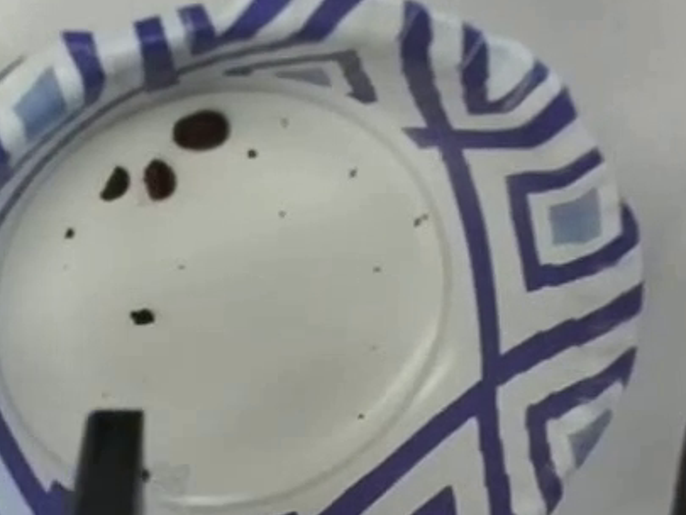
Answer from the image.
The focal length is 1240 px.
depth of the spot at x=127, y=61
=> 20.4cm
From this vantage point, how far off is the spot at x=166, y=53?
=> 20.9cm
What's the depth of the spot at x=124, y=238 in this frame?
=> 25.2cm
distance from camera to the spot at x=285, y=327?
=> 27.1cm
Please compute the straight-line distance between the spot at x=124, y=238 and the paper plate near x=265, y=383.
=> 4.8cm
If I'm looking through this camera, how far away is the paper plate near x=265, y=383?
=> 27.5cm
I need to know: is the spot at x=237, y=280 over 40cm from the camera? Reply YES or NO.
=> NO
